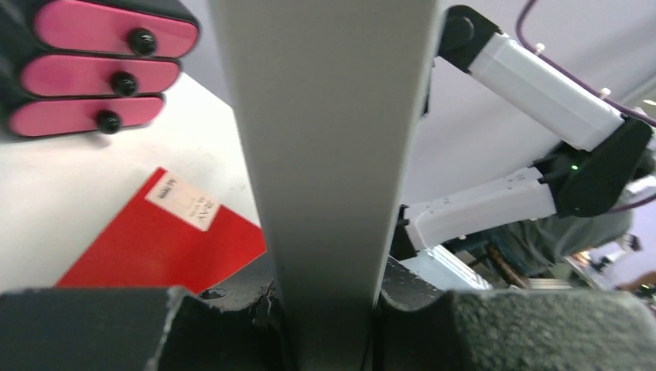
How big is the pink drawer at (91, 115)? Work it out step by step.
Physical span ~ 17.6 cm
Endpoints: (8, 119), (157, 113)
Span in pixels = sqrt((157 - 8)**2 + (119 - 113)**2) = 149 px
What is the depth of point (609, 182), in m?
0.41
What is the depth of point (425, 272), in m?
0.81
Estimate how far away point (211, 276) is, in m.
0.39
